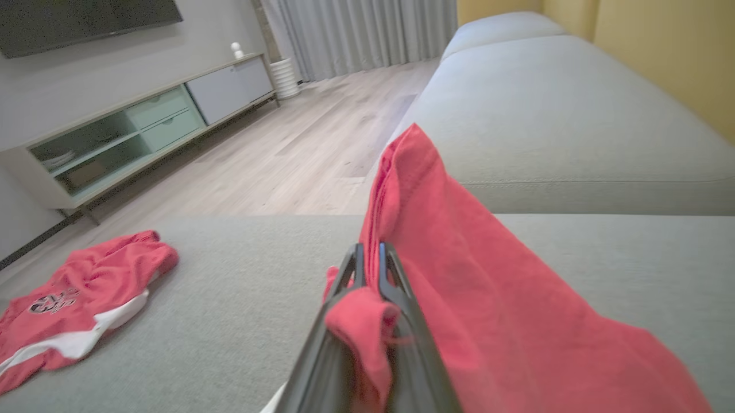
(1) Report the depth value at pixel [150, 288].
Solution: 329 mm
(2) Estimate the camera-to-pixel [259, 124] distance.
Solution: 2431 mm
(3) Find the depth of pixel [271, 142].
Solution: 1949 mm
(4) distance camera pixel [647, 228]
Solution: 253 mm
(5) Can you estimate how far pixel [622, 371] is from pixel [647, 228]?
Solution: 197 mm
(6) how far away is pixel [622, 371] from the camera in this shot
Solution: 130 mm
